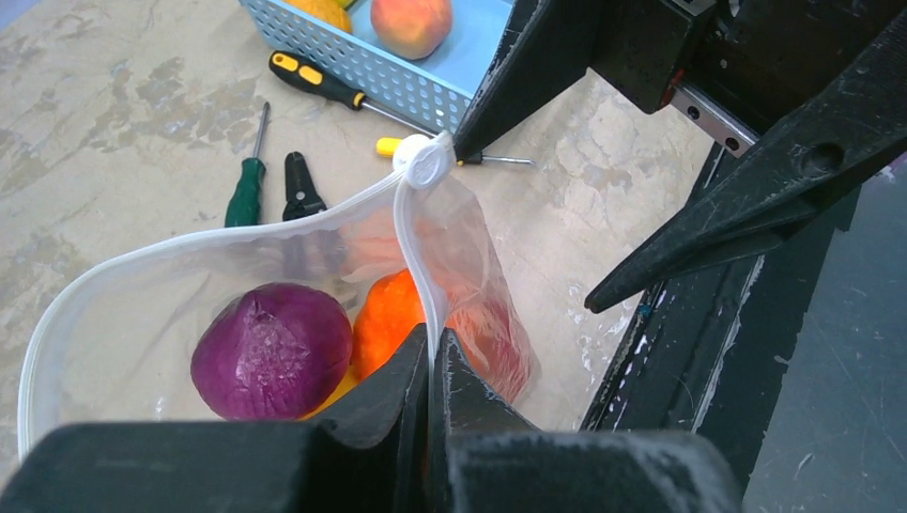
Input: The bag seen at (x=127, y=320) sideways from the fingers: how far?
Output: Relative to the jaws, the side-to-side position of the bag seen at (x=127, y=320) is 26.5 cm to the left.
